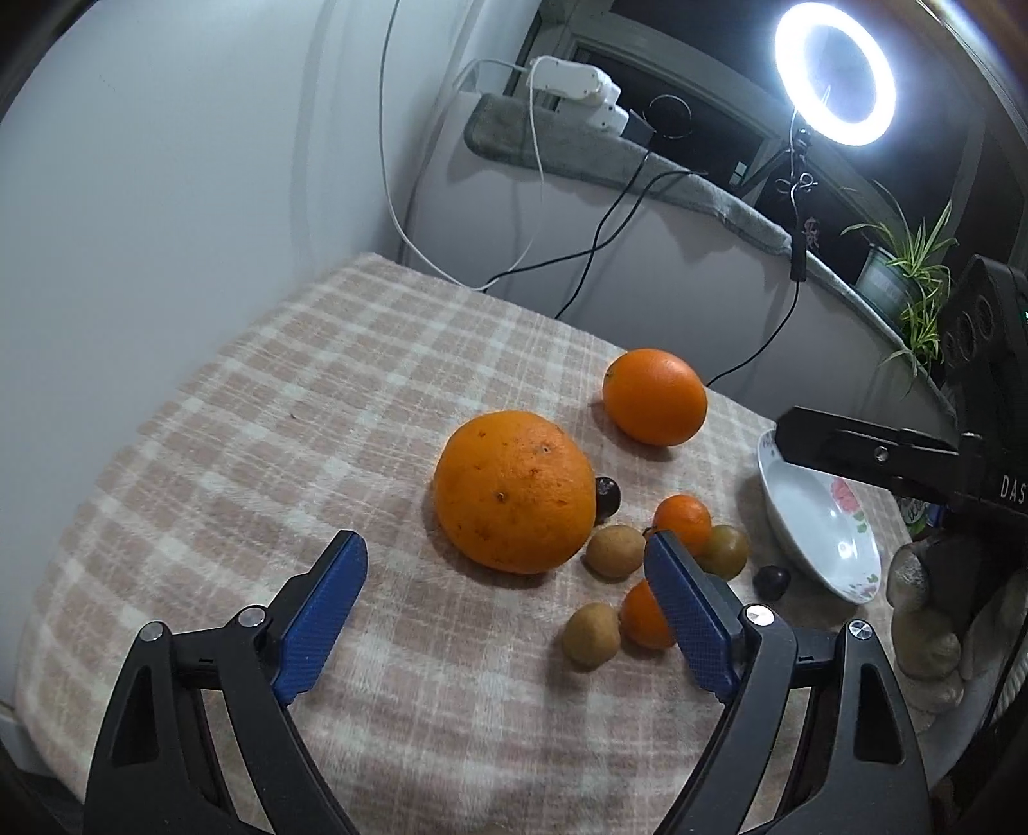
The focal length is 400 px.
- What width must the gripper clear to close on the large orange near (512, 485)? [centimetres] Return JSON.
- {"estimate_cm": 6.6}
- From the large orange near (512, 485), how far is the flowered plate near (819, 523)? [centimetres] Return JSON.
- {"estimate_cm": 31.6}
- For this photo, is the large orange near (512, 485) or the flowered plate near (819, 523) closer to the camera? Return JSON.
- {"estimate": "large orange"}
